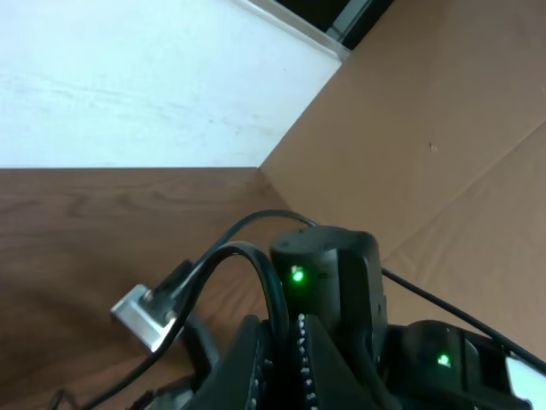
Quick one: the surface at (348, 112) or the surface at (143, 138), which is farther out from the camera?
=> surface at (348, 112)
Given 20 inches, is the surface at (250, 89) nearer the camera than that?
=> Nope.
As seen in the photo, which lies farther from the camera: the surface at (254, 81) or the surface at (19, 37)?
=> surface at (254, 81)
is the surface at (315, 52) further away than 70 inches from cam
=> Nope.
How far is the surface at (249, 23) from me, looking through this camera? Give it in inches. No need to be exact. Just the number.
=> 24
